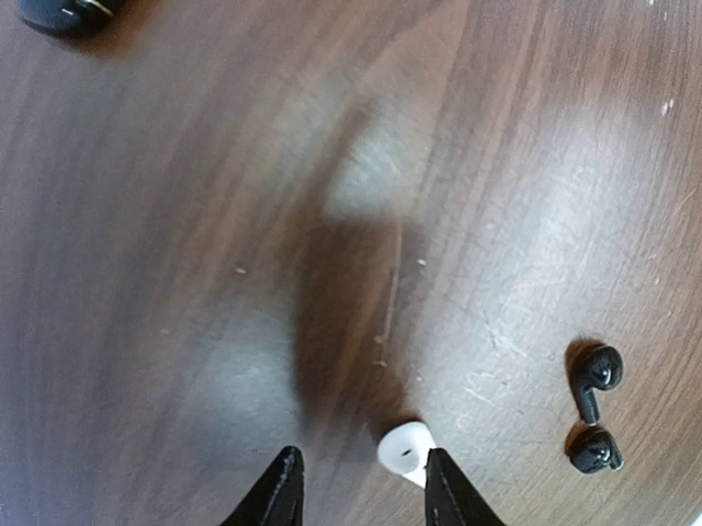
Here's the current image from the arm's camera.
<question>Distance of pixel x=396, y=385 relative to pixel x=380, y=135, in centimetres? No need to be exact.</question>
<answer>about 7 centimeters</answer>
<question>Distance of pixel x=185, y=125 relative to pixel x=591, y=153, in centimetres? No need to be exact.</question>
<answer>about 13 centimeters</answer>
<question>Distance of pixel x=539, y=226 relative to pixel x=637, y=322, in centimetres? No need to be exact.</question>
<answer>about 6 centimeters</answer>
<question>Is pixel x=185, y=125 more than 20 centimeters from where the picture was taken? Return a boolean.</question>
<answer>false</answer>
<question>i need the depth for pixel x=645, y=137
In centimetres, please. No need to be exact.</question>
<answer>about 10 centimeters</answer>
